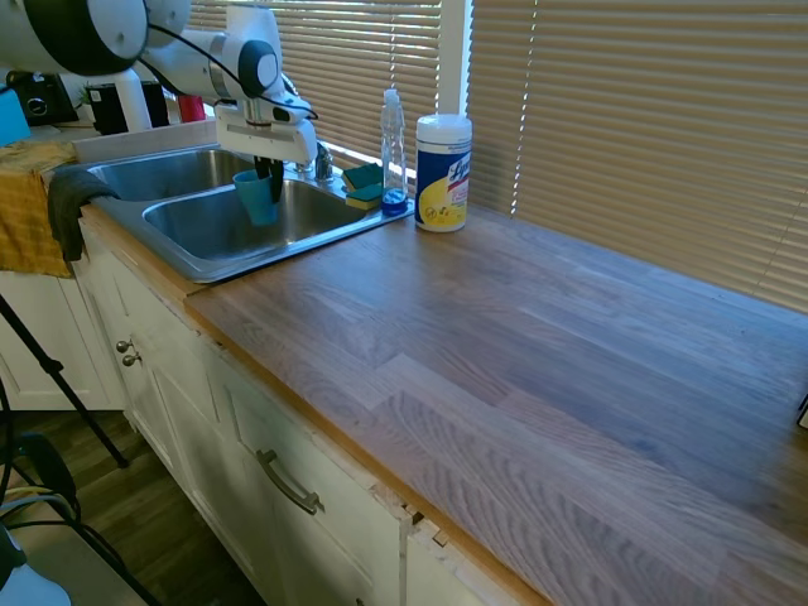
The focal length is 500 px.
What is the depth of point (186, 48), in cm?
75.5
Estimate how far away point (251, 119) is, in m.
0.89
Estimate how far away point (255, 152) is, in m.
0.96
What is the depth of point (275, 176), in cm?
98.2
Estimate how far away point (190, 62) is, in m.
0.76
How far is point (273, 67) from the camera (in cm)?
80.2
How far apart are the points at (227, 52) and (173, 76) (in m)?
0.10
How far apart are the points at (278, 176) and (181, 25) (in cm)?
41.2
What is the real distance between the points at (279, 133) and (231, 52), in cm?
18.6
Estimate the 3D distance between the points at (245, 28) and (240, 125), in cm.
19.9
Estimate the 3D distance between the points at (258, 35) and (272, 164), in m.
0.24
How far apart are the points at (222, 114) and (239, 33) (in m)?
0.20
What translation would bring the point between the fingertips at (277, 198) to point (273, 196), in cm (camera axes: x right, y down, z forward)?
-0.4, -0.2, -1.4
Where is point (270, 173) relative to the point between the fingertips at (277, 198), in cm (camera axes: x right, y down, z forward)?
-0.2, -4.1, -4.2
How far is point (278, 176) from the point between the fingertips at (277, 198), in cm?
6.0
